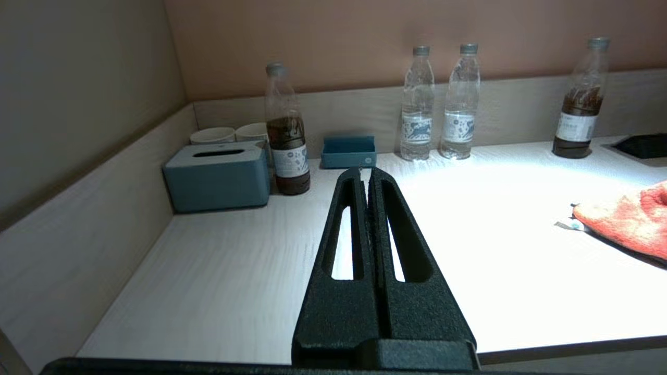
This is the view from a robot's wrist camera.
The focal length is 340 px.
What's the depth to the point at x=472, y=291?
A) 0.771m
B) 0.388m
B
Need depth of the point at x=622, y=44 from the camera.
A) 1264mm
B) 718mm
B
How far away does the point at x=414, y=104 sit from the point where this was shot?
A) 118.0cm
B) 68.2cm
B
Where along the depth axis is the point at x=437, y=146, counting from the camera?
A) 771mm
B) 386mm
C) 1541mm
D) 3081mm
A
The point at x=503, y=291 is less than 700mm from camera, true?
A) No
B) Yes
B
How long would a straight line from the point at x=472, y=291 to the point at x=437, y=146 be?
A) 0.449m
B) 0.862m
A
